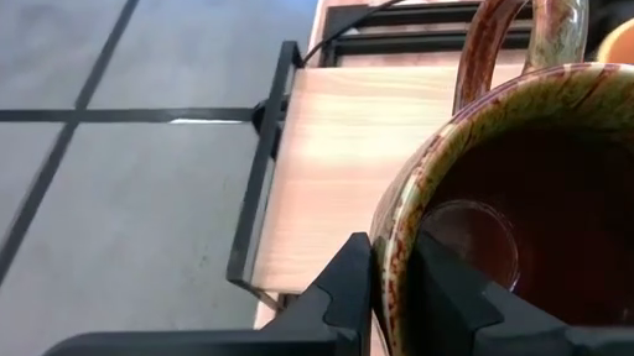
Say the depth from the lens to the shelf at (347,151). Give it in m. 0.30 meters
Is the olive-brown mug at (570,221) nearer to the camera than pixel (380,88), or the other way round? the olive-brown mug at (570,221)
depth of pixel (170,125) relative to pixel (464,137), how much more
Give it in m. 1.58 meters
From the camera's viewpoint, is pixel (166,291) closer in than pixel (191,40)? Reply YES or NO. YES
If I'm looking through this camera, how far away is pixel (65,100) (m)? 1.88 meters
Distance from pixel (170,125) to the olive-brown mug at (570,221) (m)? 1.69 meters
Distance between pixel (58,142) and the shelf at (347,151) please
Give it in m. 1.83 meters
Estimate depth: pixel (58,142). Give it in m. 1.76 meters
